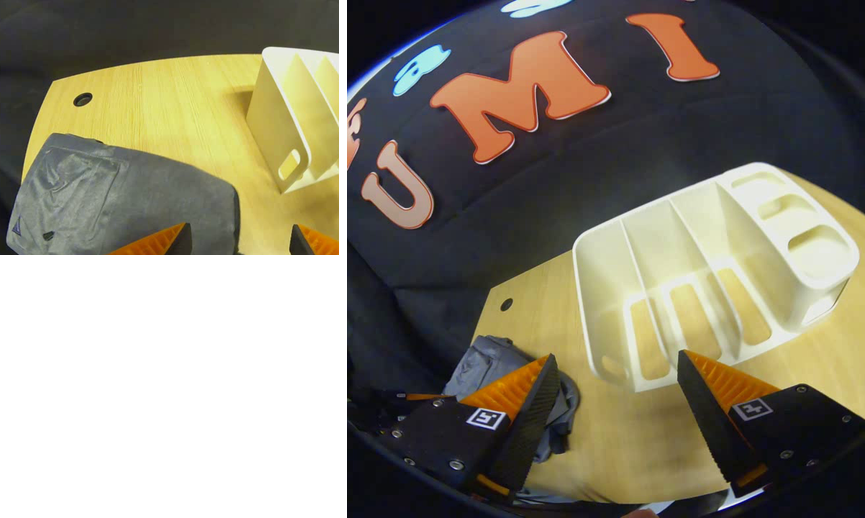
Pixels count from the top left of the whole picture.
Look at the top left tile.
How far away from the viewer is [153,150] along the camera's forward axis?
1.433 feet

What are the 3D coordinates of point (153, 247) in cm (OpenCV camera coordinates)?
(-1.5, 7.9, 10.8)

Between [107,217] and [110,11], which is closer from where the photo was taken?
[107,217]

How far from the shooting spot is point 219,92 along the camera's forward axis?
54.3cm

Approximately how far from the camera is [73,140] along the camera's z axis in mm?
439

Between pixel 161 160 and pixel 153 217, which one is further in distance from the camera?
pixel 161 160

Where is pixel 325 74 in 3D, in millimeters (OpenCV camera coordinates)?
(323, -142, 349)

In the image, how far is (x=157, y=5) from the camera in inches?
18.78

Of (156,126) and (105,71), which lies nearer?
(156,126)

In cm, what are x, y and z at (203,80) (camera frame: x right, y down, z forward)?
(9.0, -15.1, 58.1)

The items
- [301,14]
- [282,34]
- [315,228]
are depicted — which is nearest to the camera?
[315,228]

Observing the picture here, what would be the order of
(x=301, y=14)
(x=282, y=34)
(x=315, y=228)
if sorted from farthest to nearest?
(x=282, y=34), (x=301, y=14), (x=315, y=228)

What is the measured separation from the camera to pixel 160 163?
38.7 centimetres

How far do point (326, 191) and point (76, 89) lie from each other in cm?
74.3

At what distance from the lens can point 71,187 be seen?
1.195 feet

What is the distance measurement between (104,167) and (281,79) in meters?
0.414

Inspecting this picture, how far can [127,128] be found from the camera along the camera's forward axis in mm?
485

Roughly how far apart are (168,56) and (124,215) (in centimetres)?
53.5

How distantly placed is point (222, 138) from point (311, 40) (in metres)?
0.508

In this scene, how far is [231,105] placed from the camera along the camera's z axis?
0.507 m

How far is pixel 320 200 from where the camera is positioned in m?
0.309

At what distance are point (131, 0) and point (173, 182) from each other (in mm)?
502

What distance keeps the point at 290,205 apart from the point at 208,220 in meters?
0.165
